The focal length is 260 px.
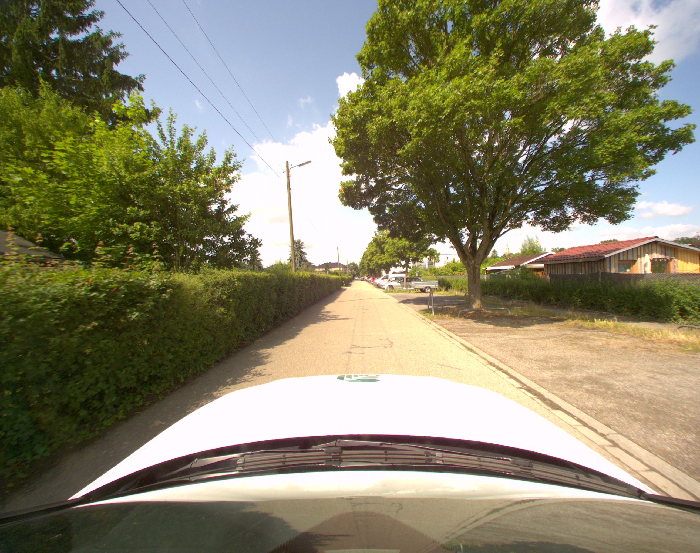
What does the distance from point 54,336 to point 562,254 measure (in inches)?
800

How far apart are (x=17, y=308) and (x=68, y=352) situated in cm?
58

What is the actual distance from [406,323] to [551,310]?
6.29 meters

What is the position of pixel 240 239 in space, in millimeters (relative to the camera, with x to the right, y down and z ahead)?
(-3646, -1104, 8365)

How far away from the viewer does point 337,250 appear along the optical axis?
5053 cm

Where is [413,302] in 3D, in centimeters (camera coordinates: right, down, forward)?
(335, 153, 1512)

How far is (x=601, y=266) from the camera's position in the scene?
1285 cm

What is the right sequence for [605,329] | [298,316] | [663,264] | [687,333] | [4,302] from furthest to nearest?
[663,264] > [298,316] > [605,329] > [687,333] > [4,302]

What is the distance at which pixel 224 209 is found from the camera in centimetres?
884

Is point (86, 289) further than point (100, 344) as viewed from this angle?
No

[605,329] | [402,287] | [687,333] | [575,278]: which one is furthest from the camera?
[402,287]

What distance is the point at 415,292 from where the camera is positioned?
24.2 m

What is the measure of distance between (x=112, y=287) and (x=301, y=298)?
902 centimetres

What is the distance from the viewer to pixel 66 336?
243cm

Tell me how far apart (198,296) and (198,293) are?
1.50ft

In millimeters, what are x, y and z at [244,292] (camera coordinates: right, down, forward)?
(-2476, 388, 5893)

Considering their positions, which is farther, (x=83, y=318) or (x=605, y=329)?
(x=605, y=329)

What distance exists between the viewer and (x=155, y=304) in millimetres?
3355

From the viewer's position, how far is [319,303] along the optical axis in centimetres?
1515

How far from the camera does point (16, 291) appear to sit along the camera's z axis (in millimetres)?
2233

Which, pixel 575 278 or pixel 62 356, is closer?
pixel 62 356

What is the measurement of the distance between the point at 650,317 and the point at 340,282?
30.2 m

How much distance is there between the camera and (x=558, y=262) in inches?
592
